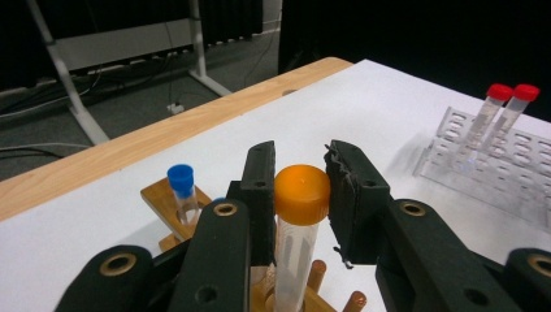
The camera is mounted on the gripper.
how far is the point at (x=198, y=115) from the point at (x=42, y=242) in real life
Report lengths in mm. around 290 mm
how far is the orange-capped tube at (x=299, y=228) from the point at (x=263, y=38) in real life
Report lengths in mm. around 2805 mm
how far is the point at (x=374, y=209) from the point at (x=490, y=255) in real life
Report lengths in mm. around 304 mm
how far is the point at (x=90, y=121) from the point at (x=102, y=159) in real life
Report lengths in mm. around 1277 mm
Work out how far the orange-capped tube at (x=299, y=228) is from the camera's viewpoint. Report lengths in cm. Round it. around 9 cm
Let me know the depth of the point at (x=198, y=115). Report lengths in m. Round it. around 0.50 m
